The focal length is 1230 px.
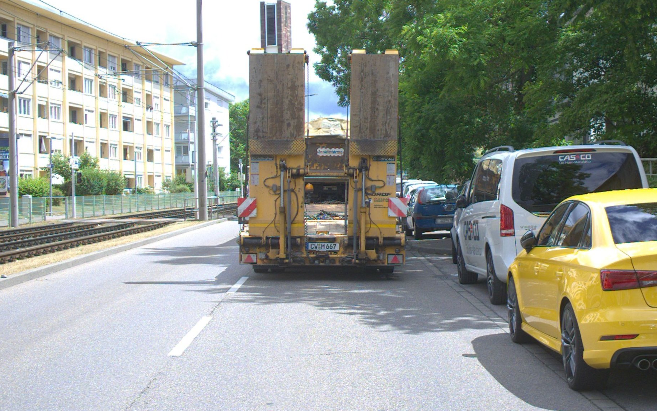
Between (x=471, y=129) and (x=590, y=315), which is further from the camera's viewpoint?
(x=471, y=129)

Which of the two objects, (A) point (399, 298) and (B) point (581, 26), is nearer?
(A) point (399, 298)

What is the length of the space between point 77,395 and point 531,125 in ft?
59.1

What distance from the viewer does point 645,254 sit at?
8.31 metres

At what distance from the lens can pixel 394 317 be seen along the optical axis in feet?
45.3

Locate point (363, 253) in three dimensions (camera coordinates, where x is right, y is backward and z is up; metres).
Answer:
(0.52, -18.33, -0.70)

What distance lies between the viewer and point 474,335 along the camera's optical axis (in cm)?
1227

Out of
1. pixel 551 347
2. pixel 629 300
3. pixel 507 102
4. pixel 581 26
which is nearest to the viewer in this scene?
pixel 629 300

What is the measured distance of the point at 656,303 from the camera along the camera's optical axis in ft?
26.5

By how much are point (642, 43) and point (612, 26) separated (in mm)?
3367

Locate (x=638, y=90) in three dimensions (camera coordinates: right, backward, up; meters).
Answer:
(5.43, -21.49, 2.00)

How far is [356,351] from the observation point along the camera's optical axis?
1113 cm

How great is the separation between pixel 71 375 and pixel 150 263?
514 inches

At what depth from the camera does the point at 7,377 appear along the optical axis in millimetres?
9544

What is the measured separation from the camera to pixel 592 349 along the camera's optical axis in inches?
331

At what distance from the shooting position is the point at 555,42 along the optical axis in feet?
73.8

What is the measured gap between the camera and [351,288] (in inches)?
700

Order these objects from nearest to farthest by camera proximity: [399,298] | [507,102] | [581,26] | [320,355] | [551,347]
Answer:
[551,347] < [320,355] < [399,298] < [581,26] < [507,102]

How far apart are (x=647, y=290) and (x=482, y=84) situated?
14779 millimetres

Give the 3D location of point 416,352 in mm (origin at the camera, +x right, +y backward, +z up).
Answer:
(796, -11157, -1323)

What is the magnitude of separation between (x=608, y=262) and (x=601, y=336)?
21.1 inches

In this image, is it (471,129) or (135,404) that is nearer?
(135,404)

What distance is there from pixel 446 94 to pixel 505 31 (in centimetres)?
361
